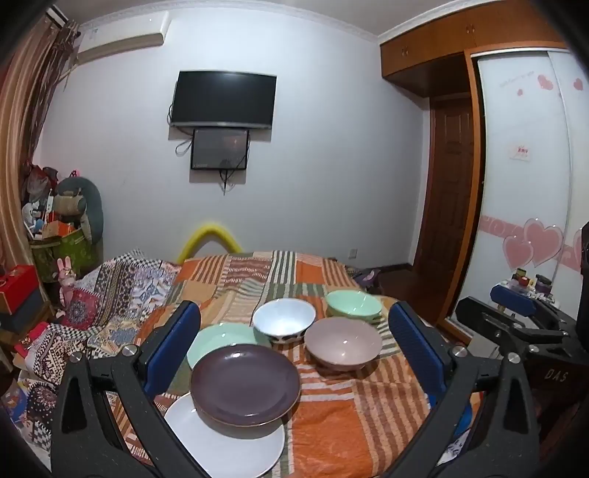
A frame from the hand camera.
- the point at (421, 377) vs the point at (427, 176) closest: The point at (421, 377).
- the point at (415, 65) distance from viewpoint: 1.28 m.
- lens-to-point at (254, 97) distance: 1.37 m.
